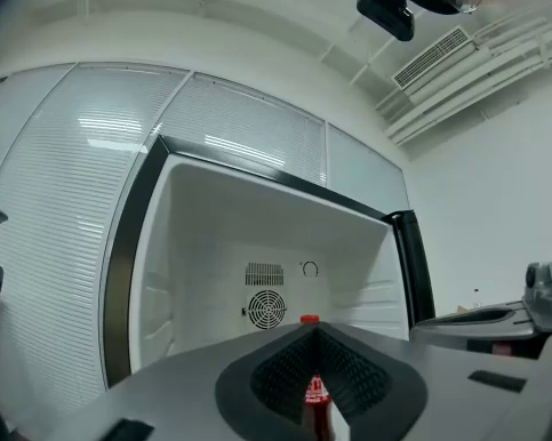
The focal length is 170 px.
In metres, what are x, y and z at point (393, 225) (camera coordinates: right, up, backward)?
(0.231, -0.007, -0.290)

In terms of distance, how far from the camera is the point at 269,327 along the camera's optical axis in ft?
1.050

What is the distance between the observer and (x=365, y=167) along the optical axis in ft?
4.338

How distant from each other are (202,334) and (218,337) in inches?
1.17

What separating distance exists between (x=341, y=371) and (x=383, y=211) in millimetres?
1462

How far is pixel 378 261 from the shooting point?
0.297 meters

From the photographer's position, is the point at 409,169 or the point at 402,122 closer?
the point at 402,122

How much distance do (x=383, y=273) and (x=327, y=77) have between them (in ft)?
7.092

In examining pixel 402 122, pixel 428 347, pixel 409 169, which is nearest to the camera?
pixel 428 347

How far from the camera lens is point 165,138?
162 millimetres

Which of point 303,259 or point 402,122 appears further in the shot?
point 402,122

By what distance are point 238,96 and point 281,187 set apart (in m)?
1.212

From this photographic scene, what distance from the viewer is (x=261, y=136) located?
1.033m

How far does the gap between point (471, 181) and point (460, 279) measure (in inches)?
38.53

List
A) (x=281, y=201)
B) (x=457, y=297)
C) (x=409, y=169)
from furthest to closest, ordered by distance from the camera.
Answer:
(x=409, y=169) → (x=457, y=297) → (x=281, y=201)

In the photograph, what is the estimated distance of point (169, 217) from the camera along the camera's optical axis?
183 mm

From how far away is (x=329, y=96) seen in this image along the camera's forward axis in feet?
4.770

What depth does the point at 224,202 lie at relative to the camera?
227 mm

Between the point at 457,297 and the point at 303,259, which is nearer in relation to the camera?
the point at 303,259

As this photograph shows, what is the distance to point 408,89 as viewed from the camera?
1181mm

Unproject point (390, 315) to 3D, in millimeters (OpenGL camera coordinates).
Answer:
(206, -178, -243)

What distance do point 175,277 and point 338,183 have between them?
1.126 meters

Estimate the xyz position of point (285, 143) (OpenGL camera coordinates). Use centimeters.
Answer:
(4.7, 50.2, -108.5)
